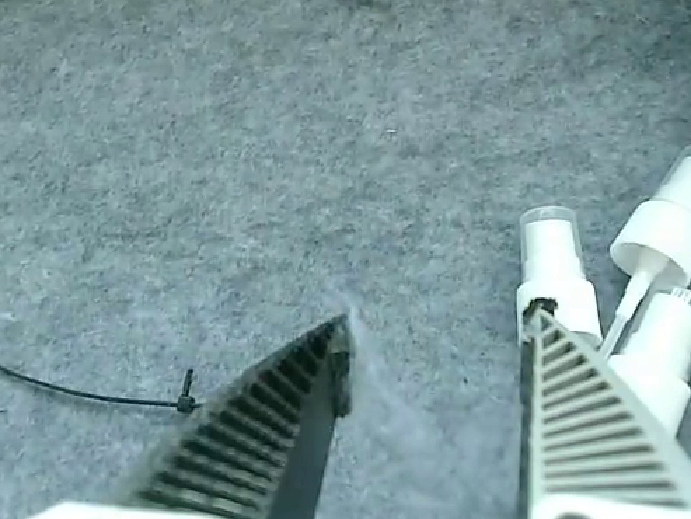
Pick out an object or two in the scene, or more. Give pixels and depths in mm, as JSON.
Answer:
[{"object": "loose tops", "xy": [663, 234], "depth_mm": 173}]

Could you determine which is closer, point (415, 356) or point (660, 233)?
point (660, 233)

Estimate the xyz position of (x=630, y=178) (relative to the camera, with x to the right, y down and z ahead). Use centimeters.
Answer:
(9.2, -2.6, 20.1)

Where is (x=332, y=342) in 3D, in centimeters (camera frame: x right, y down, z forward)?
(-0.2, 1.6, 12.6)

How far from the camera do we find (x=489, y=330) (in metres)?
0.19

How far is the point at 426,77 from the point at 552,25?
49 mm

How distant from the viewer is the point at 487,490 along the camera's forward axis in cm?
17.8

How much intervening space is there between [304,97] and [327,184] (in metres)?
0.04

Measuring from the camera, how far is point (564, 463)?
88mm

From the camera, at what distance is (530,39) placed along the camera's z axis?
0.23 meters

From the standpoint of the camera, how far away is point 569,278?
17.7 centimetres

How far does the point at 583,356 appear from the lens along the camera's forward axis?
113mm

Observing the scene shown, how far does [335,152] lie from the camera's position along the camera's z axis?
0.23 metres

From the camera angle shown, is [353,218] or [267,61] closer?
[353,218]

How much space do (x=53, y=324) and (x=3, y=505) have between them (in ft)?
0.19

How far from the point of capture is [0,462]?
8.36 inches

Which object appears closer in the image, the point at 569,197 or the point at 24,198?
the point at 569,197

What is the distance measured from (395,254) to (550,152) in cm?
6.2
